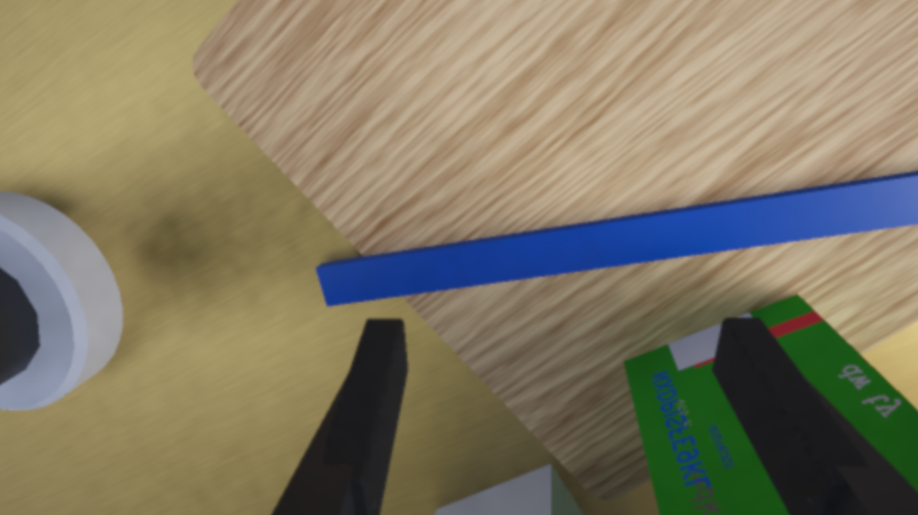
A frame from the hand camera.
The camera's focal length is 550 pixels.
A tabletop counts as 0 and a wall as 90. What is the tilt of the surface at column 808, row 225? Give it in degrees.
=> 0
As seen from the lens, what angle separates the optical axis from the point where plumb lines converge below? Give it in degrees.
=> 23
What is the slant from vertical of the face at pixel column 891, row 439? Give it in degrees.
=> 0
